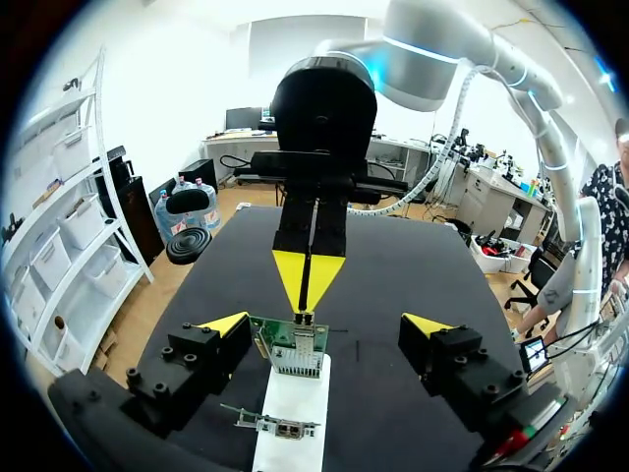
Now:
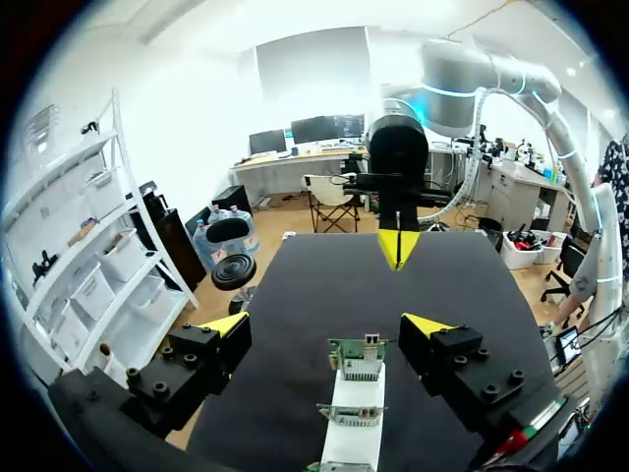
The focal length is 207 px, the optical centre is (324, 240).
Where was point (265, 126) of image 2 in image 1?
[244, 102]
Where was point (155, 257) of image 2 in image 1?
[114, 224]
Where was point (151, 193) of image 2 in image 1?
[120, 158]
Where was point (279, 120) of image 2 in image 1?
[259, 97]
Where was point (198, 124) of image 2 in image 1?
[177, 92]
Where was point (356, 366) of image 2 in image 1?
[287, 357]
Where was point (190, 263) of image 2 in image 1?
[149, 235]
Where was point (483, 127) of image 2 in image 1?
[465, 131]
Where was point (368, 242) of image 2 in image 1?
hidden
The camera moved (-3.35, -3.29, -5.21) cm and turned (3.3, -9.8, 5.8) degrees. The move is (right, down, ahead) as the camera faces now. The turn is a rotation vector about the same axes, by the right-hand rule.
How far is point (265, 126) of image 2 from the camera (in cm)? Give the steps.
Same point in image 1: (244, 102)
Lens distortion: too large to triangulate
Depth ≈ 276.1 cm
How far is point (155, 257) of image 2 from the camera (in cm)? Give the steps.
Same point in image 1: (114, 224)
Lens distortion: too large to triangulate
Depth ≈ 105.9 cm
